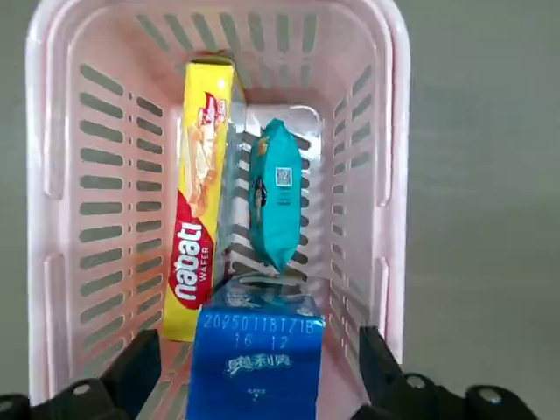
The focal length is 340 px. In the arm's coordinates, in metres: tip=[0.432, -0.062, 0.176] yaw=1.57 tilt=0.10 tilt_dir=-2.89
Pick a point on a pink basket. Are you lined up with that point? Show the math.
Pink basket: pixel (324, 65)
Spot straight below the gripper: (262, 330)
Error right in the picture ~ 0.038 m
Error up in the picture ~ 0.161 m
Picture right, in the arm's axes = (cos(yaw), sin(yaw)) = (cos(1.57), sin(1.57)) = (0.001, 1.000)
Picture up, in the arm's axes = (-sin(yaw), cos(yaw)) = (-1.000, 0.001)
Move = error right * picture right + error up * picture up = 0.038 * (0.001, 1.000) + 0.161 * (-1.000, 0.001) = (-0.161, 0.038) m
Target = tip + move = (0.432, -0.062) + (-0.161, 0.038) = (0.271, -0.024) m
Distance to move = sqrt((-0.161)**2 + 0.038**2) = 0.165 m
Lined up (within 0.02 m)? 0.165 >= 0.02, so no
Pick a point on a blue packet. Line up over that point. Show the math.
Blue packet: pixel (255, 367)
Spot straight below the gripper: (262, 330)
Error right in the picture ~ -0.003 m
Error up in the picture ~ -0.016 m
Picture right, in the arm's axes = (cos(yaw), sin(yaw)) = (cos(1.57), sin(1.57)) = (0.001, 1.000)
Picture up, in the arm's axes = (-sin(yaw), cos(yaw)) = (-1.000, 0.001)
Move = error right * picture right + error up * picture up = -0.003 * (0.001, 1.000) + (-0.016) * (-1.000, 0.001) = (0.016, -0.003) m
Target = tip + move = (0.432, -0.062) + (0.016, -0.003) = (0.448, -0.065) m
Distance to move = sqrt(0.016**2 + (-0.003)**2) = 0.016 m
Lined up already (within 0.02 m)? 0.016 < 0.02, so yes
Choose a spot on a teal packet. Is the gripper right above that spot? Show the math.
Teal packet: pixel (275, 162)
Spot straight below the gripper: (262, 330)
Error right in the picture ~ 0.000 m
Error up in the picture ~ 0.093 m
Picture right, in the arm's axes = (cos(yaw), sin(yaw)) = (cos(1.57), sin(1.57)) = (0.001, 1.000)
Picture up, in the arm's axes = (-sin(yaw), cos(yaw)) = (-1.000, 0.001)
Move = error right * picture right + error up * picture up = 0.000 * (0.001, 1.000) + 0.093 * (-1.000, 0.001) = (-0.093, 0.000) m
Target = tip + move = (0.432, -0.062) + (-0.093, 0.000) = (0.339, -0.062) m
Distance to move = sqrt((-0.093)**2 + 0.000**2) = 0.093 m
Lined up (within 0.02 m)? 0.093 >= 0.02, so no
